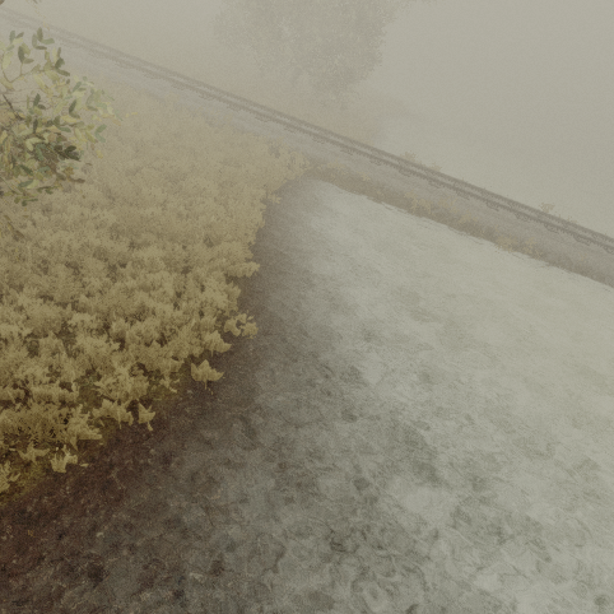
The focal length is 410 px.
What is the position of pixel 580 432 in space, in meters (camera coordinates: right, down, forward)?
(6.24, 2.93, 9.87)

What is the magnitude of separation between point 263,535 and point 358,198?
47.8 ft

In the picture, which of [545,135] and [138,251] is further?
[545,135]

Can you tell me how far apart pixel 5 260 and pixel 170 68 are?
65.9 ft

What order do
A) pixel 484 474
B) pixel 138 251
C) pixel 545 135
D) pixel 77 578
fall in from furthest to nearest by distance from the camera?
pixel 545 135, pixel 138 251, pixel 484 474, pixel 77 578

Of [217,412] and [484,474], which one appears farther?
[484,474]

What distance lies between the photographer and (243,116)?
18880 millimetres

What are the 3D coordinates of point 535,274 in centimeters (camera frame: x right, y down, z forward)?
(930, -126, 1790)

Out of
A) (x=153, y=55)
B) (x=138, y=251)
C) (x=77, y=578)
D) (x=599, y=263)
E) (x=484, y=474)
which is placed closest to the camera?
(x=77, y=578)

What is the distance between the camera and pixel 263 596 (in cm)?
463

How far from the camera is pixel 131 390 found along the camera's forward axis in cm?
583

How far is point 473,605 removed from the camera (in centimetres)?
557

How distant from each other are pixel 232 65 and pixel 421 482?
3137cm

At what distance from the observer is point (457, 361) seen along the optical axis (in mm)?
10367

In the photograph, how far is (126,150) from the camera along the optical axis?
12779mm

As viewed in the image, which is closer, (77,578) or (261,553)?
(77,578)

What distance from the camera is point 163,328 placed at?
7358mm

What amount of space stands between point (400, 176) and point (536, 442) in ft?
43.8

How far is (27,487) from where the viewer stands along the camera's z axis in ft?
14.9

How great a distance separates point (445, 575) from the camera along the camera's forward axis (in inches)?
227
